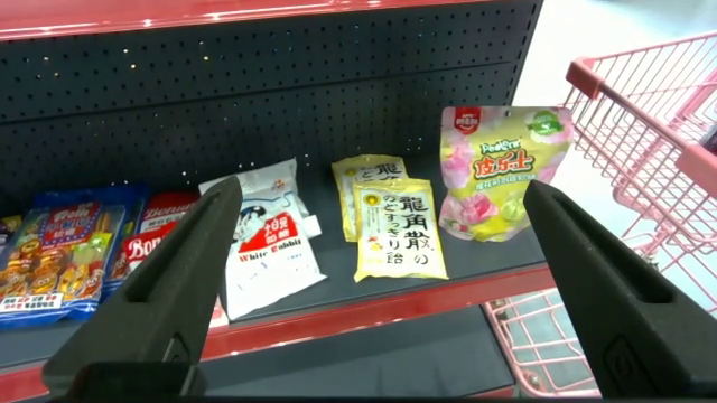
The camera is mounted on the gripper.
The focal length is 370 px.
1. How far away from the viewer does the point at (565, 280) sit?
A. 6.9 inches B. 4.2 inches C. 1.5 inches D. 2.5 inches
B
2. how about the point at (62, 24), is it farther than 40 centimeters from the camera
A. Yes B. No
B
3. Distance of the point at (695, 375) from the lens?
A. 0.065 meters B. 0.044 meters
A
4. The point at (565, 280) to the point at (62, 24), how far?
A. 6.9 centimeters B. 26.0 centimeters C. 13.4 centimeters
B
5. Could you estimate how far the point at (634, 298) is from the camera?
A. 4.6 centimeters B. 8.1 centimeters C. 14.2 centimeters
B
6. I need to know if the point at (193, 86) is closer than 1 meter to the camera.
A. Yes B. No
A
